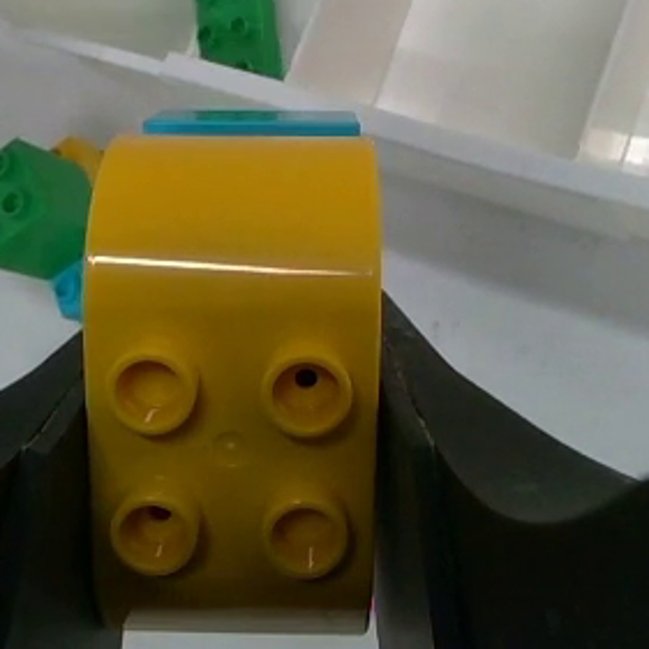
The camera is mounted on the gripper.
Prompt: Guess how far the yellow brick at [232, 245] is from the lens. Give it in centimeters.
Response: 9.8

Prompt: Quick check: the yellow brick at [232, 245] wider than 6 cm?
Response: No.

